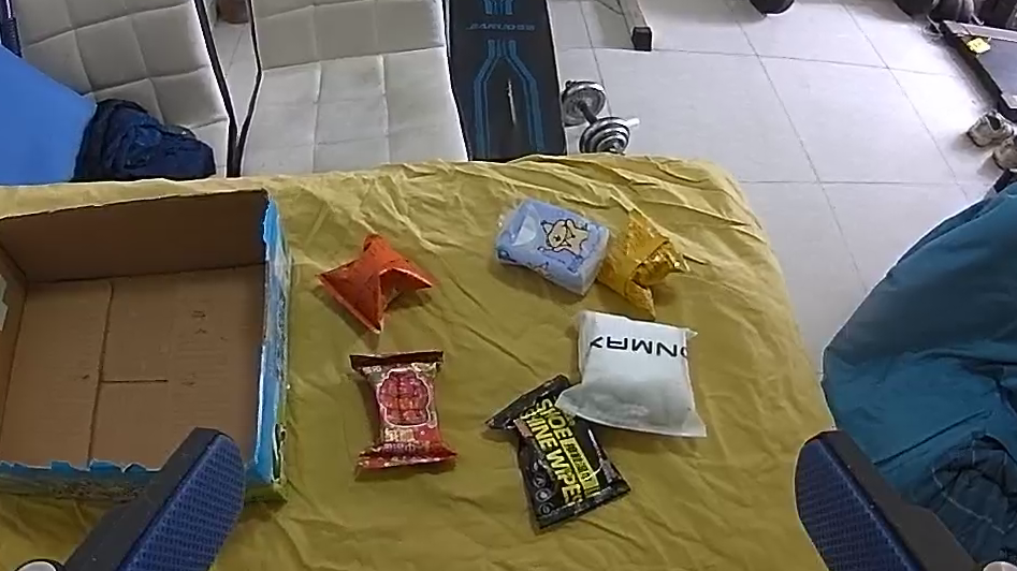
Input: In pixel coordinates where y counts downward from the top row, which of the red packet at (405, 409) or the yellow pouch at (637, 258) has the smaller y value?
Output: the yellow pouch
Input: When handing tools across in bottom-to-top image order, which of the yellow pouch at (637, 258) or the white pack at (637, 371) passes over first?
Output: the white pack
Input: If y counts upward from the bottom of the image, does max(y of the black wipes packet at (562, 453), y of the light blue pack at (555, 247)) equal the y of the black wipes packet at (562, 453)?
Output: no
